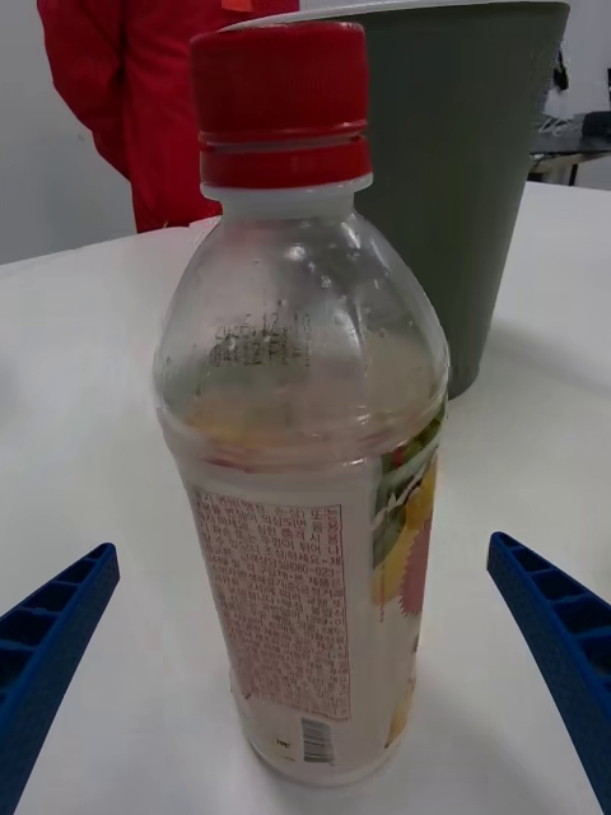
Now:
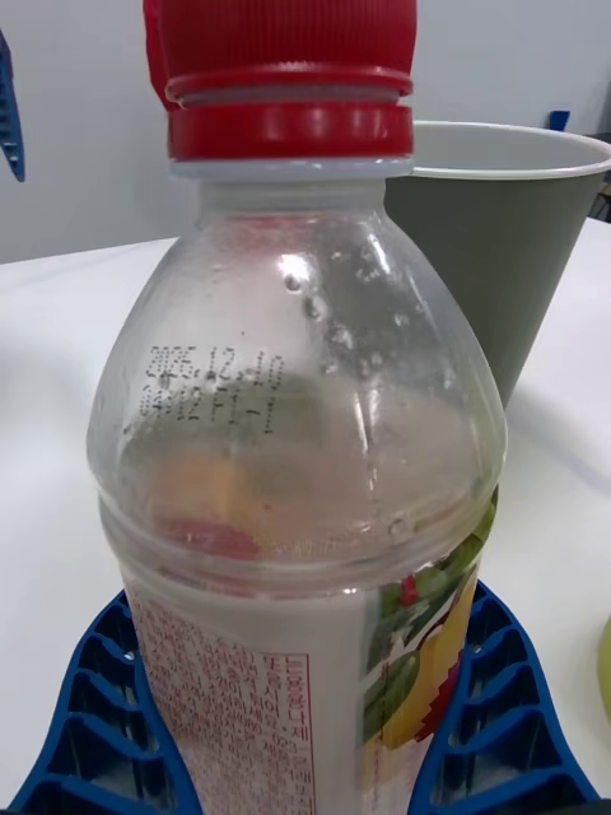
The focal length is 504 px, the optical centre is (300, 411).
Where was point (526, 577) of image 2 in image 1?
[553, 489]
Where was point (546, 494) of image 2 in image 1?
[550, 408]
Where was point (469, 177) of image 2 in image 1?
[427, 7]
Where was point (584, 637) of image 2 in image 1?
out of view
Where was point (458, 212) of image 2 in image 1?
[420, 57]
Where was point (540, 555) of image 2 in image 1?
[561, 466]
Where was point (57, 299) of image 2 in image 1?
out of view
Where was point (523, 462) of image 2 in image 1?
[517, 384]
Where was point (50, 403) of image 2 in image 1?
out of view
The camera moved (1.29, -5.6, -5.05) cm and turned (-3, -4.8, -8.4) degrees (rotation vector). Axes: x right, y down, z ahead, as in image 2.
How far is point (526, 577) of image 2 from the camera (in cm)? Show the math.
Match in image 1: (553, 489)
Lens distortion: small
Without the rotation = (553, 489) rotated by (3, 4.8, 8.4) degrees = (593, 506)
Shift in y = 506 - 577 = -71 px
Pixels from centre = 506 - 411 = 95 px
Depth = (focal length * move down - pixels from centre * move ahead) / shift = (504 * (-5.6) - 95 * (-5.05)) / (-71) = (-2822.4 - (-479.75)) / (-71) = -2342.65 / (-71) = 33.0 cm
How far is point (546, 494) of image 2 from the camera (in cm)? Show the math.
Match in image 1: (550, 408)
Lens distortion: small
Without the rotation = (550, 408) rotated by (3, 4.8, 8.4) degrees = (604, 422)
Shift in y = 422 - 494 = -72 px
Pixels from centre = 422 - 411 = 11 px
Depth = (focal length * move down - pixels from centre * move ahead) / shift = (504 * (-5.6) - 11 * (-5.05)) / (-72) = (-2822.4 - (-55.55)) / (-72) = -2766.85 / (-72) = 38.4 cm
